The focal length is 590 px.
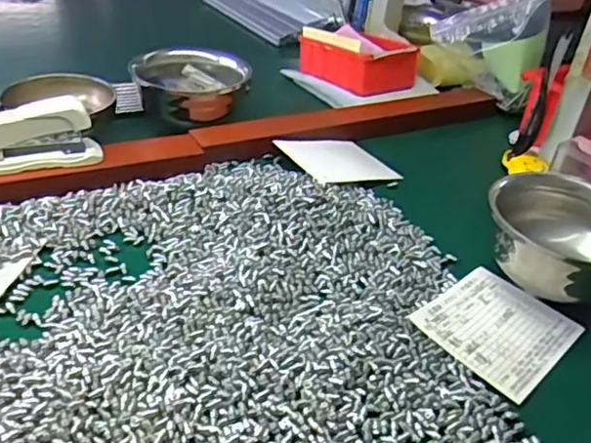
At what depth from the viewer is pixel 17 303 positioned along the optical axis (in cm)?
40.1

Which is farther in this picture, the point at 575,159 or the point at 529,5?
the point at 529,5

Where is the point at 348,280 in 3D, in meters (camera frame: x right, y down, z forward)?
(0.041, 0.046, 0.452)

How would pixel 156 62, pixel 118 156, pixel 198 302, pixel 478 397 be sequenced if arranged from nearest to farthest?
pixel 478 397 → pixel 198 302 → pixel 118 156 → pixel 156 62

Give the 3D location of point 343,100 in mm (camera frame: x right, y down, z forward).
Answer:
(58, -147, 710)

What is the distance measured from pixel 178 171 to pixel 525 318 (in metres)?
0.327

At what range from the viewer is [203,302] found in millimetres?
408

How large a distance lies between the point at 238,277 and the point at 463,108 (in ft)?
1.452

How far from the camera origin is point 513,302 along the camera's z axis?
0.449 meters

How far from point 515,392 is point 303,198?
0.735 ft

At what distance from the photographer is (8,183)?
50.0 centimetres

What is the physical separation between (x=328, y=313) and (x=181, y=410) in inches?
5.09

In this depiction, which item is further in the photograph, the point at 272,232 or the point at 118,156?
the point at 118,156

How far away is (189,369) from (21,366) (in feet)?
0.329

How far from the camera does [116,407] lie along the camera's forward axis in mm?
335

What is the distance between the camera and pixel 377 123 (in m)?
0.695

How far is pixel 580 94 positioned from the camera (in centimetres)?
57.0

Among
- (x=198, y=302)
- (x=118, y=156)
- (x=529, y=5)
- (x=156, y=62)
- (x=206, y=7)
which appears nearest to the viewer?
(x=198, y=302)

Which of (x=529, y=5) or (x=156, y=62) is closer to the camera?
(x=156, y=62)

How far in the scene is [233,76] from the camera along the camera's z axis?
0.648 metres

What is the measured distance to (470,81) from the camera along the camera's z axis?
77.9cm

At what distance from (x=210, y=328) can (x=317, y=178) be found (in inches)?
8.12

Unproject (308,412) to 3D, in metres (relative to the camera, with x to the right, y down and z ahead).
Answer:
(0.007, 0.112, 0.344)
